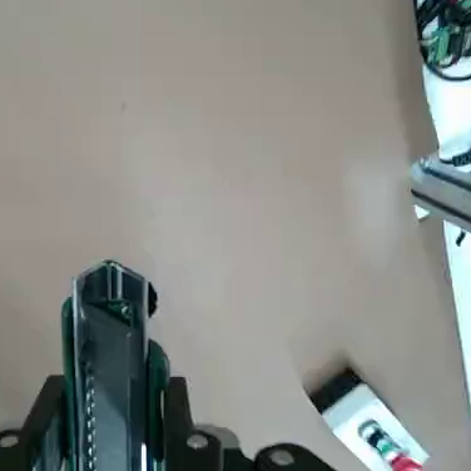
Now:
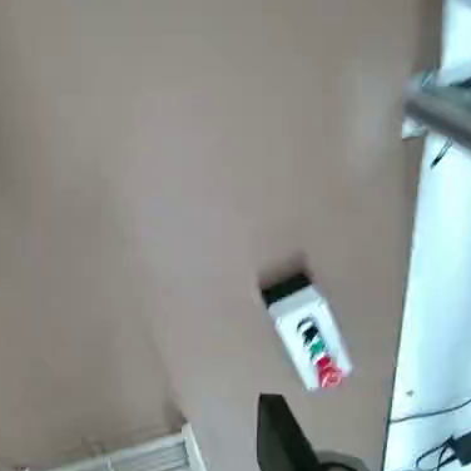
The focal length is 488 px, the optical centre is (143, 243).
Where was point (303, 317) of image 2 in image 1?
[362, 422]
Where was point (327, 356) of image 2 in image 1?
[399, 454]
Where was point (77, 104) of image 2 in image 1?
[78, 280]
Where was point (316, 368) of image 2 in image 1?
[390, 467]
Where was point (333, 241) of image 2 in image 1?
[372, 330]
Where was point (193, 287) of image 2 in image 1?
[239, 412]
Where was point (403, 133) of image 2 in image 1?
[419, 214]
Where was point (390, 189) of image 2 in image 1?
[418, 267]
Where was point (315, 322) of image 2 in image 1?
[376, 426]
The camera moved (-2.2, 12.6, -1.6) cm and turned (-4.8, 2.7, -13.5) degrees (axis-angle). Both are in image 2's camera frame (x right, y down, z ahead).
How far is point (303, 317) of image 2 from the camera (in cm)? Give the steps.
In image 1: (362, 422)
Lens distortion: small
Without the rotation = (362, 422) rotated by (4.8, -2.7, 13.5) degrees = (289, 415)
Parallax in y = 415 - 317 = 98 px
Pixels from centre = 415 - 243 = 172 px
Depth = (focal length * move down - pixels from centre * move ahead) / parallax = (488 * 12.6 - 172 * (-1.6)) / 98 = (6148.8 - (-275.2)) / 98 = 6424 / 98 = 65.6 cm
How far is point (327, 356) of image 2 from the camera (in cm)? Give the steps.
In image 1: (399, 454)
Lens distortion: small
Without the rotation = (399, 454) rotated by (4.8, -2.7, 13.5) degrees = (314, 451)
Parallax in y = 451 - 356 = 95 px
Pixels from centre = 451 - 243 = 208 px
Depth = (focal length * move down - pixels from centre * move ahead) / parallax = (488 * 12.6 - 208 * (-1.6)) / 95 = (6148.8 - (-332.8)) / 95 = 6481.6 / 95 = 68.2 cm
